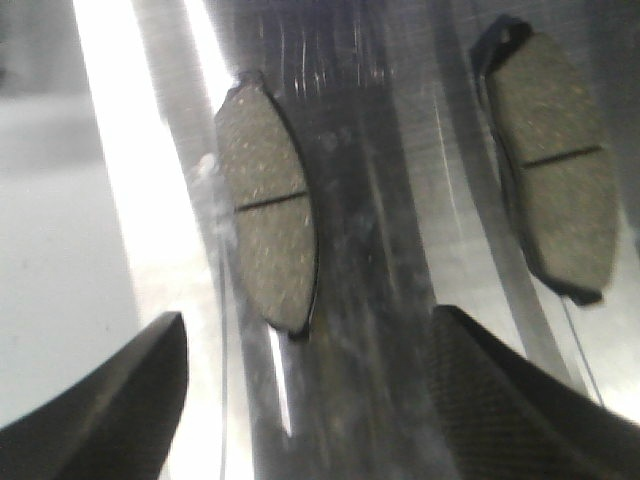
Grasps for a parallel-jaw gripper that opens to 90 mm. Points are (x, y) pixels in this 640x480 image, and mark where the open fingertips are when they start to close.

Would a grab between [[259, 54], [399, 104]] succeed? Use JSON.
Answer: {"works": false, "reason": "misses"}

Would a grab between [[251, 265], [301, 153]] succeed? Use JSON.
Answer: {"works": false, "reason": "too_narrow"}

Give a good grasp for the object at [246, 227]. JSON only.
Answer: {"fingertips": [[212, 223], [339, 197]]}

